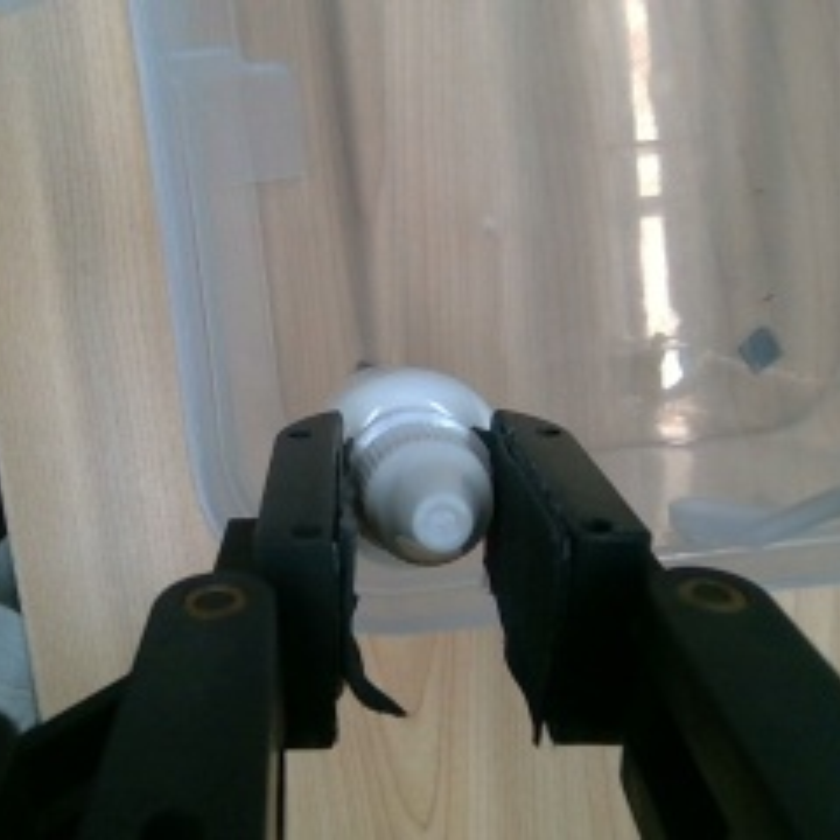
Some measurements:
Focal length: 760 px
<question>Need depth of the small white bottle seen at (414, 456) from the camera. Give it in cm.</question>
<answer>9.6 cm.</answer>
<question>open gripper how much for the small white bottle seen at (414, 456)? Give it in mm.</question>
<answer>17 mm.</answer>
